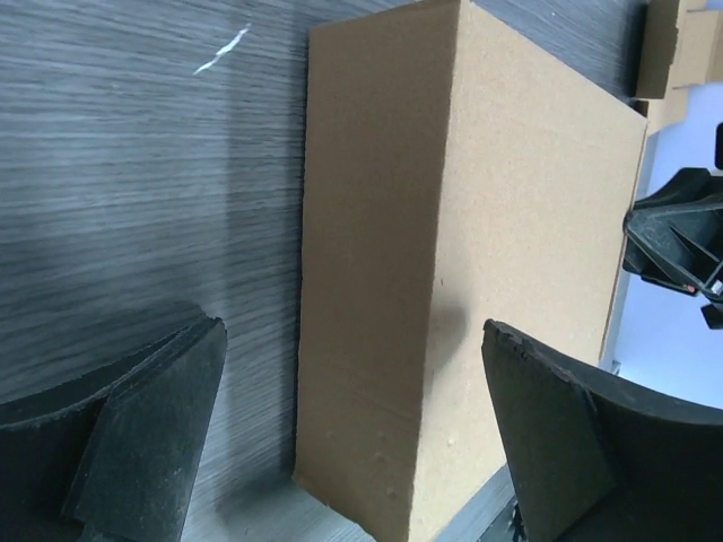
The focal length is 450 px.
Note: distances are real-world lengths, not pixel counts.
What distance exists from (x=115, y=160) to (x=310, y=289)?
0.076 meters

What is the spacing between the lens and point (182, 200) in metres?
0.135

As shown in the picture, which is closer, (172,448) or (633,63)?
(172,448)

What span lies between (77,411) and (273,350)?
10.4cm

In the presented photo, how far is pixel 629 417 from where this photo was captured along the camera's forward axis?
0.069m

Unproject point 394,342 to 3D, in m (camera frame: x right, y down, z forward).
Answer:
(0.010, 0.022, 0.142)

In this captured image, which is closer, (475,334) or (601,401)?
(601,401)

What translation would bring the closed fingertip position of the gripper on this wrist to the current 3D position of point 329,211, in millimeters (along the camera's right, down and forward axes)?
(-8, -39, 4)

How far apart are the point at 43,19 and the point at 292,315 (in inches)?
4.61

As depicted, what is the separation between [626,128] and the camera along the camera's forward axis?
0.851ft

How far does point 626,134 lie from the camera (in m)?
0.262

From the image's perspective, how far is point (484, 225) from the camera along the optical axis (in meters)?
0.148

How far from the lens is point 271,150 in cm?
15.5

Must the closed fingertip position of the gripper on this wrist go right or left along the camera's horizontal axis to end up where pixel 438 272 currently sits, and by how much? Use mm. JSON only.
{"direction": "right", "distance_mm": 26}

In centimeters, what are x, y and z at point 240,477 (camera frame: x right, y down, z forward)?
(-4.9, 8.1, 17.5)

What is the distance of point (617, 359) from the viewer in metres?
0.764

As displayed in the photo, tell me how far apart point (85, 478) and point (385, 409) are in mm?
93

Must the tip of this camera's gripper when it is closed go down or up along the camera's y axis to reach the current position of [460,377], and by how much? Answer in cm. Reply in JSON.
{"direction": "down", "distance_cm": 1.9}

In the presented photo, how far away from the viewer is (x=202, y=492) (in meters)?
0.163

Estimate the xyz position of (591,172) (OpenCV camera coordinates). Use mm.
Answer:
(118, -52, 228)

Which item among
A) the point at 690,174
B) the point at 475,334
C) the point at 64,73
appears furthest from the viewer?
the point at 690,174

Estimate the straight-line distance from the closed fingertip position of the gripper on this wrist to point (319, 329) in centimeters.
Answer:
2.1

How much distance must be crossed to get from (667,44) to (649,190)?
31.7 cm

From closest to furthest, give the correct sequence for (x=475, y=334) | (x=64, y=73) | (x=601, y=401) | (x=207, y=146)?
(x=601, y=401) < (x=64, y=73) < (x=207, y=146) < (x=475, y=334)

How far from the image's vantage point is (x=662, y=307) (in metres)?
0.701

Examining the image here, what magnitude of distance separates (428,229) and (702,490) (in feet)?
0.279

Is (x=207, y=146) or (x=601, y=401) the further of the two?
(x=207, y=146)
